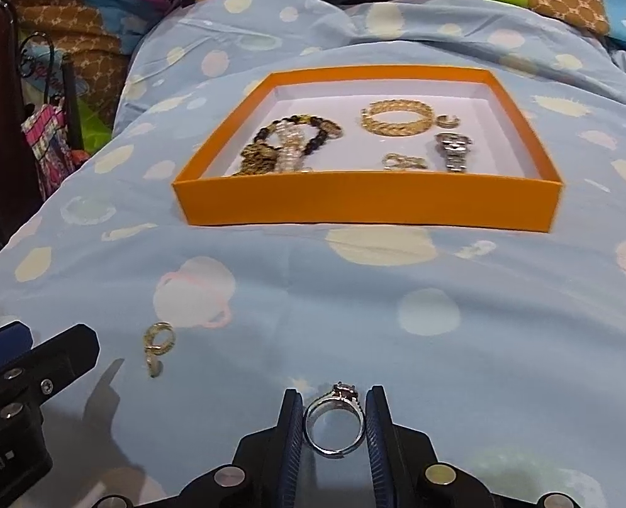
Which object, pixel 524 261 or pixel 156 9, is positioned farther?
pixel 156 9

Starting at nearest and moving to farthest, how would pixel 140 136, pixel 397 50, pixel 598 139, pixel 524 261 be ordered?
pixel 524 261 → pixel 598 139 → pixel 140 136 → pixel 397 50

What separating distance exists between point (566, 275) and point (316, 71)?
0.937 ft

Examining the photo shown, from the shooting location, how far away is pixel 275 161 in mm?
257

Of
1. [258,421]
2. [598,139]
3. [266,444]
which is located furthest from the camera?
[598,139]

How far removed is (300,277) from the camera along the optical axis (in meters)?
0.175

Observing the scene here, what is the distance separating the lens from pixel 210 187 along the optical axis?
20.3cm

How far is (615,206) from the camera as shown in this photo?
189 mm

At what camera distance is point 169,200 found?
0.827ft

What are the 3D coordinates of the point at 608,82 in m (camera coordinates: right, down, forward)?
(0.342, -0.222, 0.333)

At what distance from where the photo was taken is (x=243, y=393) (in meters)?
0.137

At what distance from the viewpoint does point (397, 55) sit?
1.336ft

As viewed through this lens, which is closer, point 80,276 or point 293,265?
point 293,265

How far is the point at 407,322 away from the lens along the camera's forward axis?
0.149 meters

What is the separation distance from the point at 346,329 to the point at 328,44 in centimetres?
46.9

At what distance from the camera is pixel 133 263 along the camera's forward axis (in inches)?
8.14

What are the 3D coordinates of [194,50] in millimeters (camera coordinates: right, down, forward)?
(-193, -333, 549)

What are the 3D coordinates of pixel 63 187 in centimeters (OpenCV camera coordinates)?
(-24.2, -7.3, 32.1)

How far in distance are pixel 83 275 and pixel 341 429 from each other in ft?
0.589

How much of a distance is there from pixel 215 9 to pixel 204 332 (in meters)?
0.583

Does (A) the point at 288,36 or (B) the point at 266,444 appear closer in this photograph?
(B) the point at 266,444

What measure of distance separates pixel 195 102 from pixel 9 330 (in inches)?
13.25

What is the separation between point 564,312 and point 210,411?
0.149 meters
